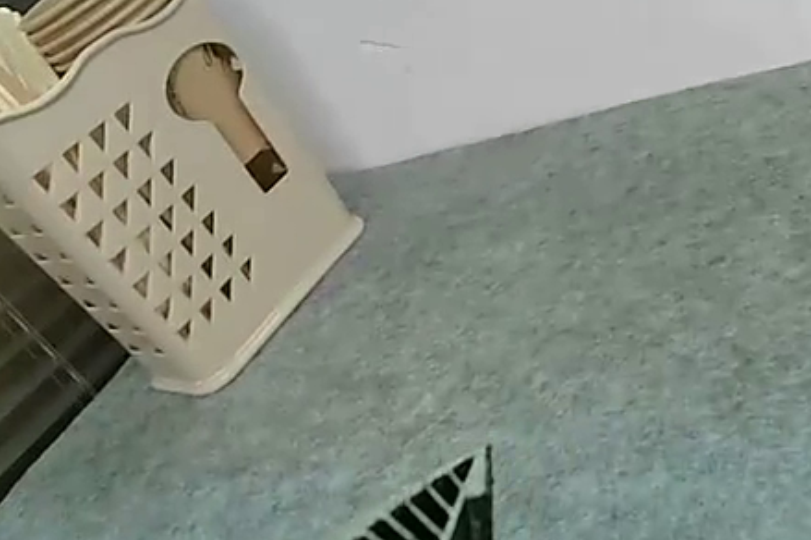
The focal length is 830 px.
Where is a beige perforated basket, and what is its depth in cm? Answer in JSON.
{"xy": [145, 178], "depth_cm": 38.2}
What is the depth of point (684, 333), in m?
0.298
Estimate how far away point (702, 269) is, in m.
0.322
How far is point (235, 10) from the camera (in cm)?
50.2
